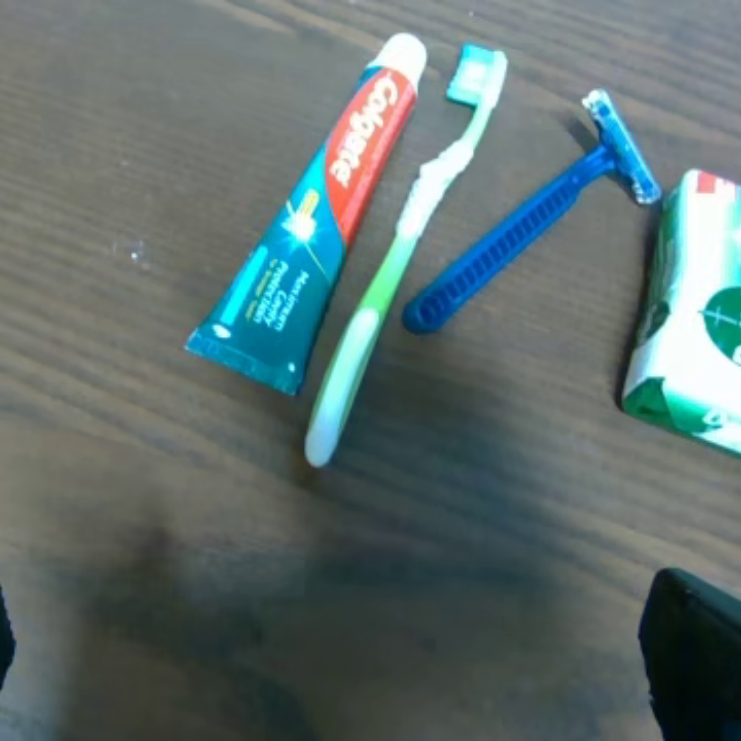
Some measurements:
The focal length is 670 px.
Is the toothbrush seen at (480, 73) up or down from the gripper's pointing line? up
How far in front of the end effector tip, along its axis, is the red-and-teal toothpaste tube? 10.8 cm
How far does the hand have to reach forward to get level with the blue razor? 17.7 cm
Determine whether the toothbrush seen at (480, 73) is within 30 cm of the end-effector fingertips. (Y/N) Y
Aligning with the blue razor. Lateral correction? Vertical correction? right by 11.1 cm, up by 3.7 cm
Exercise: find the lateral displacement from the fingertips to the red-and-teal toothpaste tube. left by 1.5 cm
